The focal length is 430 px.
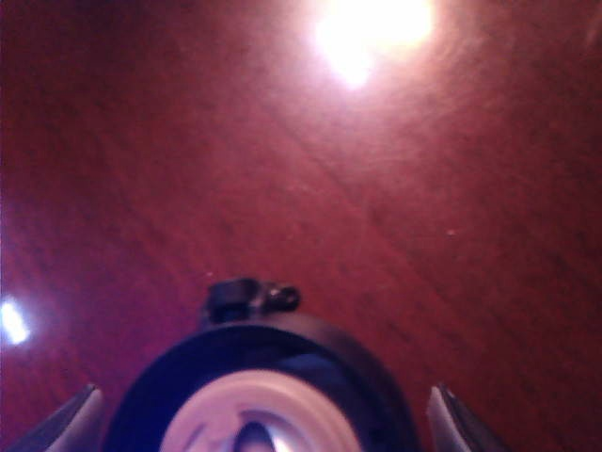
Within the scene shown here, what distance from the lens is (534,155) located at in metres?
0.13

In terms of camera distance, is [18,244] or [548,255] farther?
[18,244]

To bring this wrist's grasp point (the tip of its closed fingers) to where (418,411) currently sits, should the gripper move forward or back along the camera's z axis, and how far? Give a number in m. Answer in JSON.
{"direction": "forward", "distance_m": 0.019}

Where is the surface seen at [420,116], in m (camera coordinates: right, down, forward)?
(0.036, -0.034, 0.135)

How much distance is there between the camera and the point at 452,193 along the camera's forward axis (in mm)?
128

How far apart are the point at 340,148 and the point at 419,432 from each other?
0.277ft

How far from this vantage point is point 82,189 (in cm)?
14.6

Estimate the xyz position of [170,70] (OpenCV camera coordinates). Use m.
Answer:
(-0.048, -0.055, 0.152)

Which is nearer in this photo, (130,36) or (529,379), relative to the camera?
(529,379)

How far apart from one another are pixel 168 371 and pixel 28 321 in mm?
81

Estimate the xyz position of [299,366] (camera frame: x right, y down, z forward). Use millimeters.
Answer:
(-1, 27, 82)

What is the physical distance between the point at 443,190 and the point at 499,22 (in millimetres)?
60

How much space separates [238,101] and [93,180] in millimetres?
56

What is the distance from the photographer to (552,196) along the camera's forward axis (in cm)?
12.3

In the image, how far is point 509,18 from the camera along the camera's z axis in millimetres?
138

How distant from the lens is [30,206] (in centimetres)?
14.8

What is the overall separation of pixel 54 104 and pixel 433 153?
0.14m

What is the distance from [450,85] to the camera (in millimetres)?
136

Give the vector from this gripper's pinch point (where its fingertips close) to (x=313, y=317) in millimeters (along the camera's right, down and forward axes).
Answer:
(11, -10, 29)

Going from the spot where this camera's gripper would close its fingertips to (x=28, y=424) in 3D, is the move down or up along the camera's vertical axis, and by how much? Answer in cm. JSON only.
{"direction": "down", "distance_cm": 2.4}

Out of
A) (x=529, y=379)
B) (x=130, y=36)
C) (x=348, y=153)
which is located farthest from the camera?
(x=130, y=36)

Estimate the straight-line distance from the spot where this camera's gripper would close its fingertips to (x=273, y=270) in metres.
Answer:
0.04

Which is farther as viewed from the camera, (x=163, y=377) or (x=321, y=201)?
(x=321, y=201)

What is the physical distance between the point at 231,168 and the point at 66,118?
0.07m

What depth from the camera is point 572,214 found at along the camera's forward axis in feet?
0.40

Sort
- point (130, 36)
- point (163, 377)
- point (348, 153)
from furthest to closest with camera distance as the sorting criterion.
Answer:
point (130, 36) → point (348, 153) → point (163, 377)

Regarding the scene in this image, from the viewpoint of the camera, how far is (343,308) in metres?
0.12
